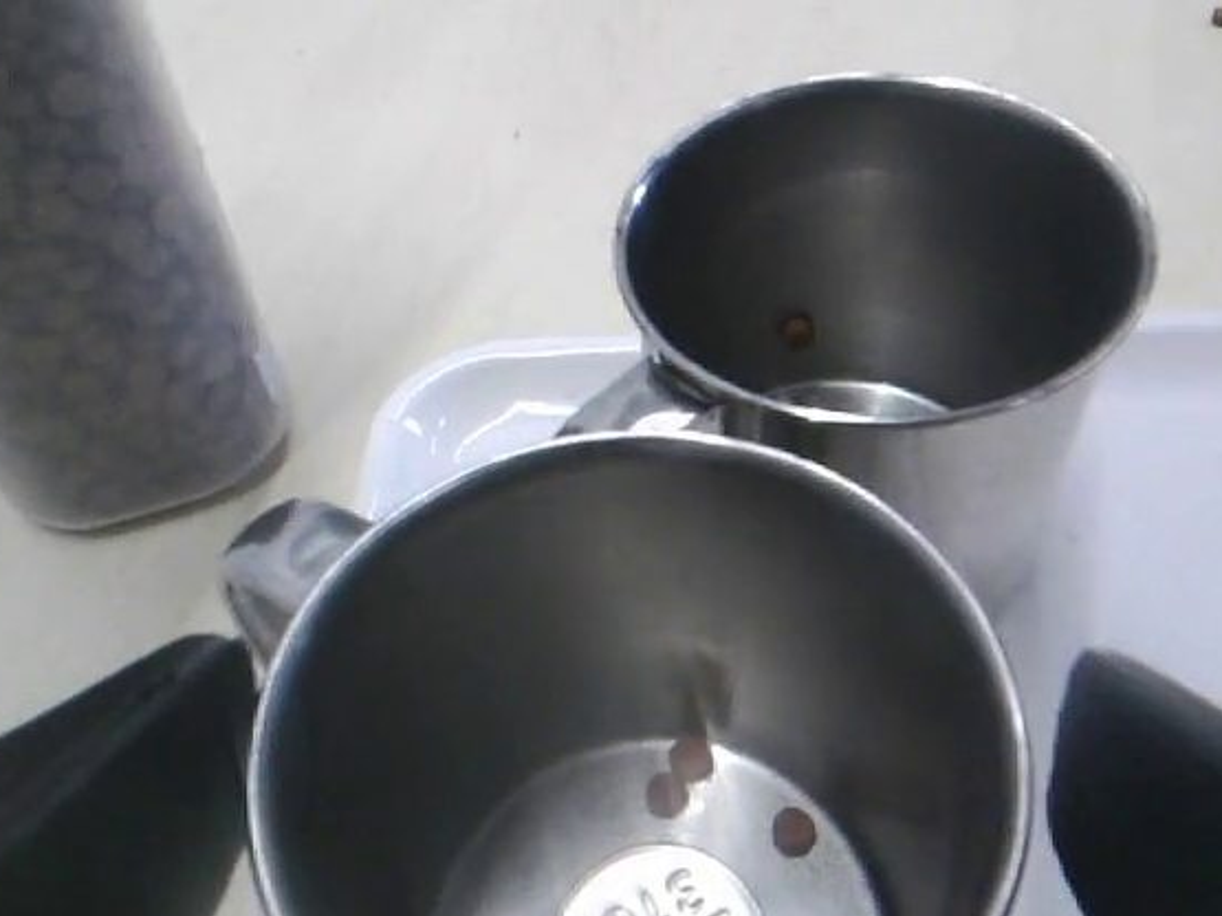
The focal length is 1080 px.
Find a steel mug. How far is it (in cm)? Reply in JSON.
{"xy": [888, 274], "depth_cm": 22.8}
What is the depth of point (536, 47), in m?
0.38
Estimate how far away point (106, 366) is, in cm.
20.9
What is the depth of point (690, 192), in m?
0.20
